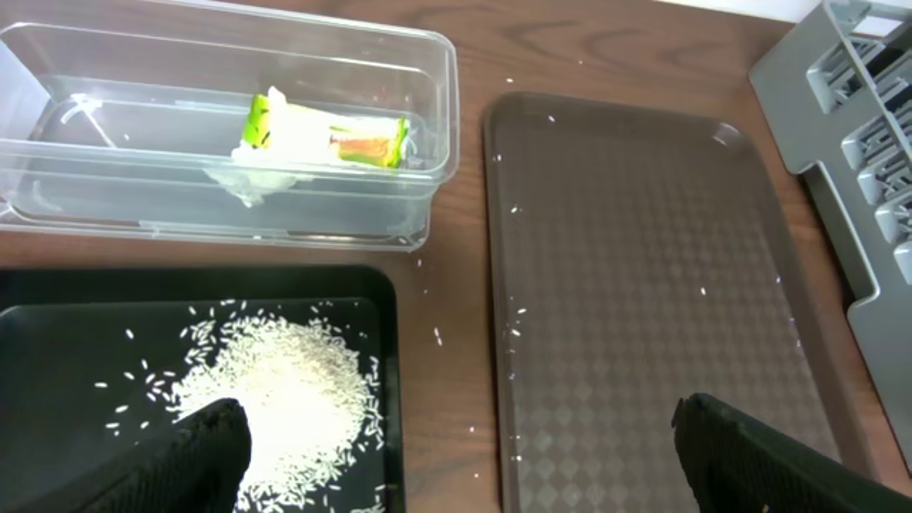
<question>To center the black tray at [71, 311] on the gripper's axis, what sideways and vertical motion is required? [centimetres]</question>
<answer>26.3 centimeters to the left, 9.8 centimeters down</answer>
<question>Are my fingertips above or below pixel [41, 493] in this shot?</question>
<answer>above</answer>
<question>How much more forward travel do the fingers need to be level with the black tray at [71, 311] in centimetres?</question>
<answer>19.2 centimeters</answer>
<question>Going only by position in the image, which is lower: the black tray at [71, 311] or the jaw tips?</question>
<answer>the jaw tips</answer>
